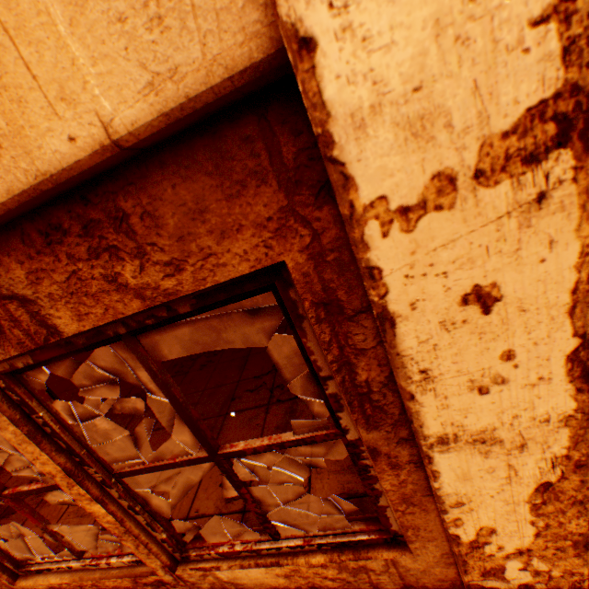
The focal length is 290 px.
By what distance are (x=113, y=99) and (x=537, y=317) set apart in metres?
0.93

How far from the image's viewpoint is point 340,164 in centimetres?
50

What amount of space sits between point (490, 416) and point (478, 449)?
0.12 meters

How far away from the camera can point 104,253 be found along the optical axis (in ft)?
2.78

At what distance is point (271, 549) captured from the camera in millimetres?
1612

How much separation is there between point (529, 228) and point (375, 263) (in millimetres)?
269

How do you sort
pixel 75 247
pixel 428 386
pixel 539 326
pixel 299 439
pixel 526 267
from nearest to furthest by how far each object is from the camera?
1. pixel 526 267
2. pixel 539 326
3. pixel 428 386
4. pixel 75 247
5. pixel 299 439

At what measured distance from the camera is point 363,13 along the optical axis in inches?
16.3

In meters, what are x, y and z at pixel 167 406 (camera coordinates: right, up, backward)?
(-1.77, -1.56, -4.12)

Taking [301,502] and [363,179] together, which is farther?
[301,502]

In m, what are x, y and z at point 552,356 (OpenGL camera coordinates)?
(0.55, -0.13, -0.63)

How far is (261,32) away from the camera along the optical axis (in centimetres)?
49

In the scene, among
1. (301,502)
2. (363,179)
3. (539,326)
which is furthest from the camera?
(301,502)

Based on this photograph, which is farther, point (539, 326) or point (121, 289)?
point (121, 289)

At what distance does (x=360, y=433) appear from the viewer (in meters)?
1.07

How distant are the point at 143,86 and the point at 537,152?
0.69 m

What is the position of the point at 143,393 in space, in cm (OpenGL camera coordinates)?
(-243, -159, -472)

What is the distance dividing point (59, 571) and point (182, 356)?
3.45m

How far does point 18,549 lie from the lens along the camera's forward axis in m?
2.11

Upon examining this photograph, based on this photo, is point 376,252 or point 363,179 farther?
point 376,252

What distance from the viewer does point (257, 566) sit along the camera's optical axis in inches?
63.1

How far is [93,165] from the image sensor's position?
632 mm

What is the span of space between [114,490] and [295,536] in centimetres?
97
